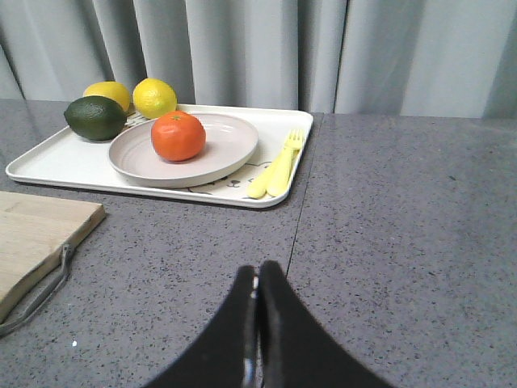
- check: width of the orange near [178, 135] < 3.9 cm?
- No.
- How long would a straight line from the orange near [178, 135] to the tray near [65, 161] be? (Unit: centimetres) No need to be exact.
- 18 cm.
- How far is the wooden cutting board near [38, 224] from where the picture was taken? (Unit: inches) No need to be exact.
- 16 in.
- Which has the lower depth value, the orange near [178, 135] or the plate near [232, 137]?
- The orange.
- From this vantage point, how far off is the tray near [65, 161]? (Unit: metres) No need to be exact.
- 0.56 m.
